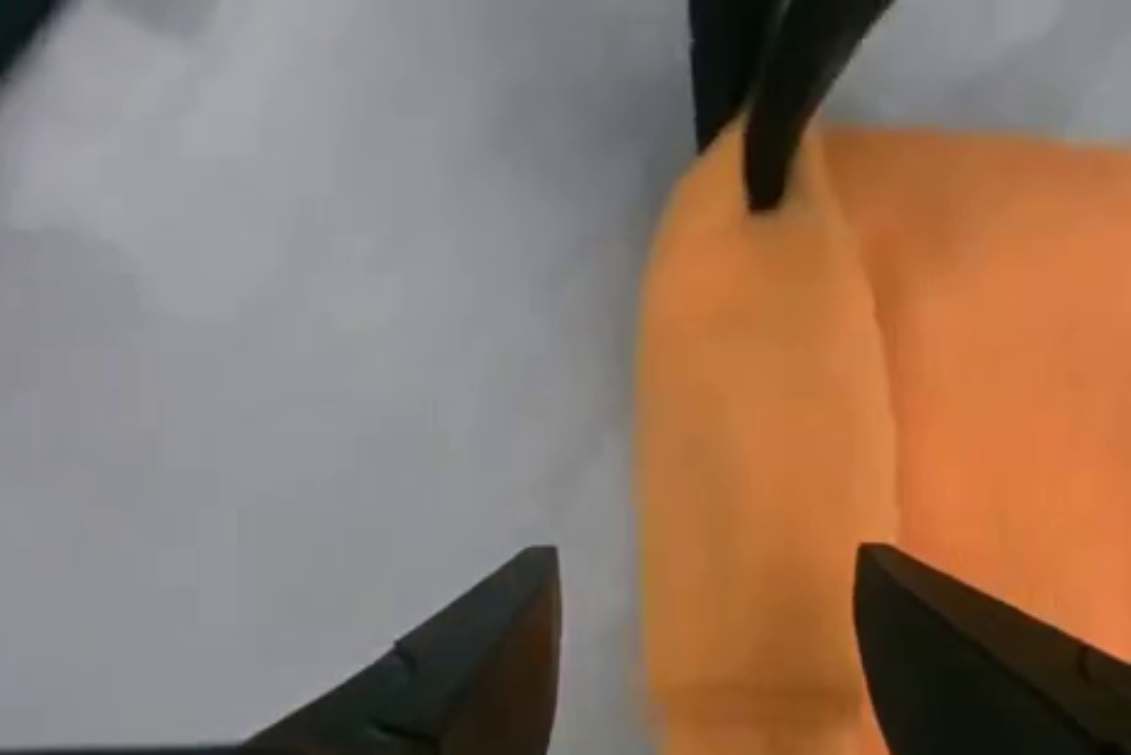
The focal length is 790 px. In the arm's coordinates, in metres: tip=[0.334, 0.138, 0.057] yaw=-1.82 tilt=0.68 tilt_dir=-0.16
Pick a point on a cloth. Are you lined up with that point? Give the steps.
Cloth: at (1032, 362)
Going straight down, the gripper lands at: (703, 617)
Gap right in the picture ≈ 0.077 m
Gap up in the picture ≈ 0.058 m
Picture right, in the arm's axes = (cos(yaw), sin(yaw)) = (cos(-1.82), sin(-1.82)) = (-0.247, -0.969)
Picture up, in the arm's axes = (-sin(yaw), cos(yaw)) = (0.969, -0.247)
Move = gap right × picture right + gap up × picture up = 0.077 × (-0.247, -0.969) + 0.058 × (0.969, -0.247) = (0.037, -0.089) m
Target = tip + move = (0.334, 0.138) + (0.037, -0.089) = (0.371, 0.049) m
Length of the move = √(0.037² + (-0.089)²) = 0.096 m
Lined up (within 0.02 m)? 0.096 ≥ 0.02, so no
